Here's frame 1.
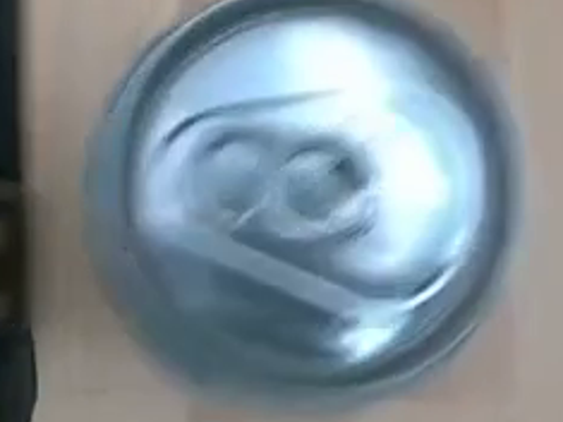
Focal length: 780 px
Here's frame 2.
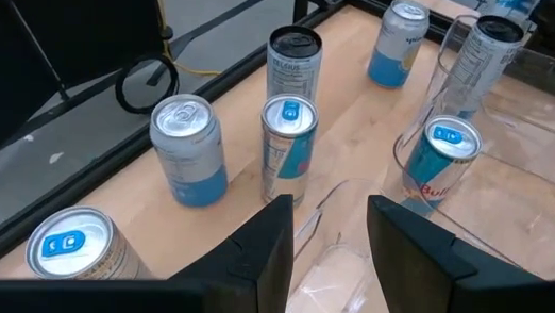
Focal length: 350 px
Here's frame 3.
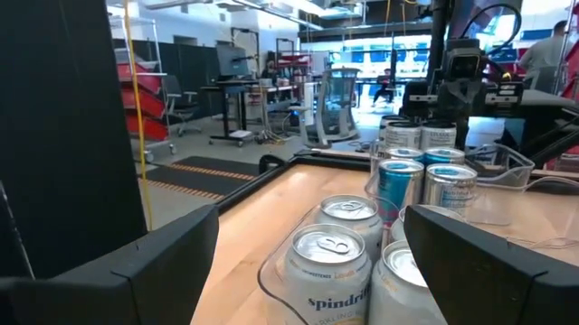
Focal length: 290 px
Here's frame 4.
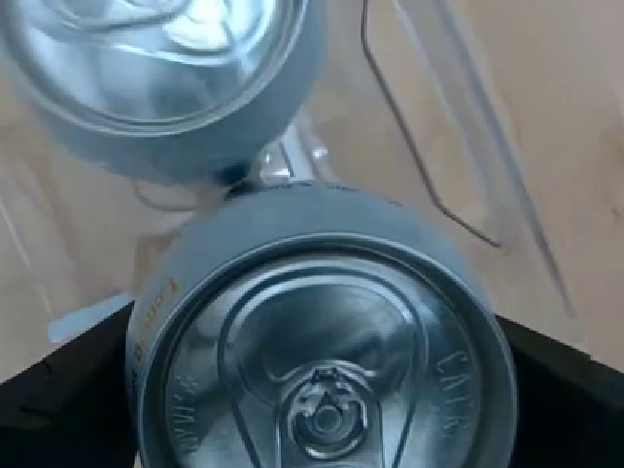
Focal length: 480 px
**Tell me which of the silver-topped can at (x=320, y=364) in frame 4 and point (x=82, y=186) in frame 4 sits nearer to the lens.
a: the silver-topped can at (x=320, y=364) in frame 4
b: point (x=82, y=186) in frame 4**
a

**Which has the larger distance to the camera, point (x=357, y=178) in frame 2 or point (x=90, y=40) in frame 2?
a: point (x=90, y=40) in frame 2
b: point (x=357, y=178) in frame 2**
a

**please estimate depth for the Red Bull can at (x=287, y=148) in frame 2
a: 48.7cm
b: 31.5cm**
b

